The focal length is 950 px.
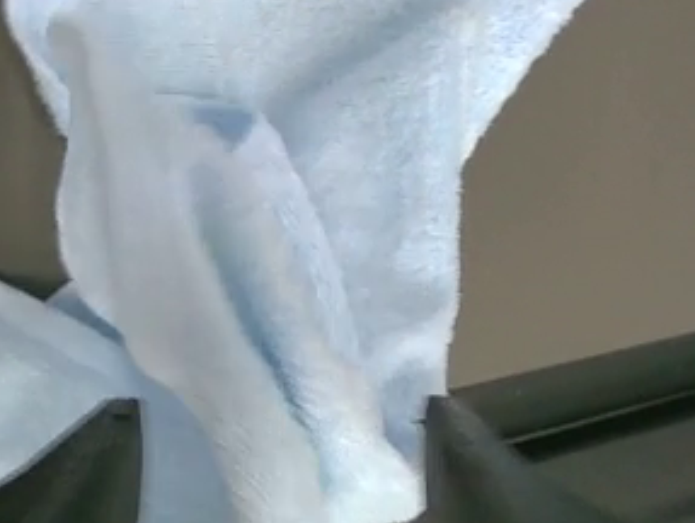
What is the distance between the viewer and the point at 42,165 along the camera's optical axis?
27.3 centimetres

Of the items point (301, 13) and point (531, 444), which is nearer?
point (301, 13)

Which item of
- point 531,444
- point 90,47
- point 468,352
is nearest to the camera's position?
point 90,47

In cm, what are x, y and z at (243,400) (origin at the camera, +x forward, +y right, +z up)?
(21.1, -2.4, -3.1)

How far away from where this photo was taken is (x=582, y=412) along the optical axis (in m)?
0.413

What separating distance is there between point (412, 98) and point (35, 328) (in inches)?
5.15

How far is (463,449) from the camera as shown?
0.394ft

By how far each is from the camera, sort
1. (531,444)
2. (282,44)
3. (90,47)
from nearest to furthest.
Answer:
(90,47) < (282,44) < (531,444)

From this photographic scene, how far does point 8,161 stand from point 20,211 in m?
0.015

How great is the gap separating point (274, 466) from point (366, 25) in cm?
14.9

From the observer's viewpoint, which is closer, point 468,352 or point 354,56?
point 354,56

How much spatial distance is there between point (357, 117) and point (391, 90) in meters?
0.014

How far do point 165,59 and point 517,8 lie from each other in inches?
4.97

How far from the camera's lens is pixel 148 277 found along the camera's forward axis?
0.218 m

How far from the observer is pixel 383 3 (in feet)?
0.986

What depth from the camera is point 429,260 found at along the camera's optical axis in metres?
0.278

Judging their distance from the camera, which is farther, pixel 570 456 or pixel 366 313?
pixel 570 456

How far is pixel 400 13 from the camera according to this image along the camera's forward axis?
11.85 inches

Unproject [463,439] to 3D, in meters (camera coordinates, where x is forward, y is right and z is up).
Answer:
(0.124, 0.015, -0.023)

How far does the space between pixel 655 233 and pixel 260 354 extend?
233 mm

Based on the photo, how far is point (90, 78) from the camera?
0.251 m

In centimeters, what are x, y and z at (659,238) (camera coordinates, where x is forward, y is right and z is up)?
(39.9, 12.7, 0.9)

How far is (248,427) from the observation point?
0.691 feet
